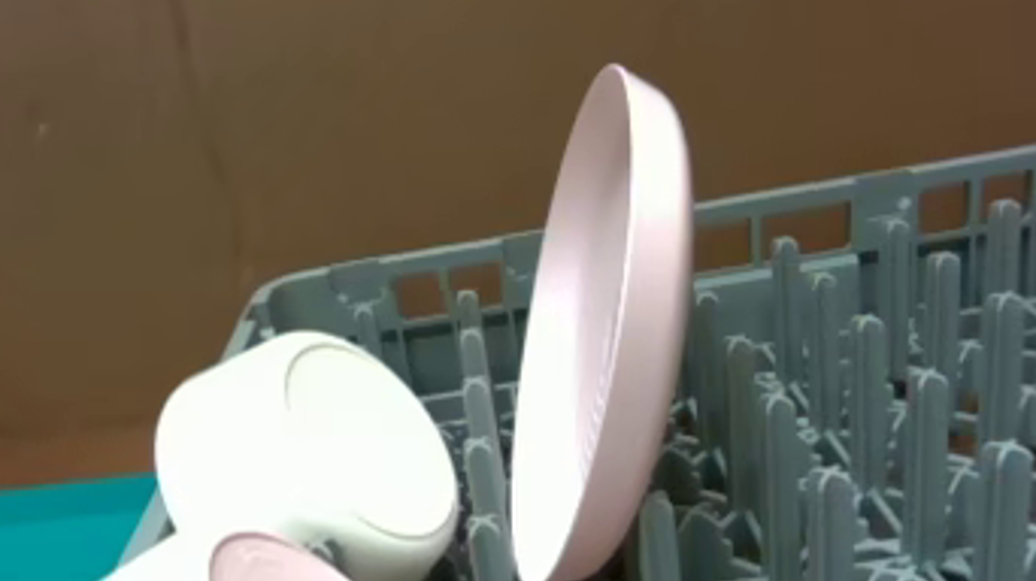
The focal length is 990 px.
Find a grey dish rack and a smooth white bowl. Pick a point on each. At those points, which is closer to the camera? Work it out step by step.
Grey dish rack: pixel (1022, 503), depth ≈ 29.3 cm
Smooth white bowl: pixel (301, 449), depth ≈ 32.3 cm
Compare the depths: 29.3 < 32.3
Answer: grey dish rack
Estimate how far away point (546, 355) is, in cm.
42.6
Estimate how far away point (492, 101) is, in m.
0.557
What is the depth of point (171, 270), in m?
0.619
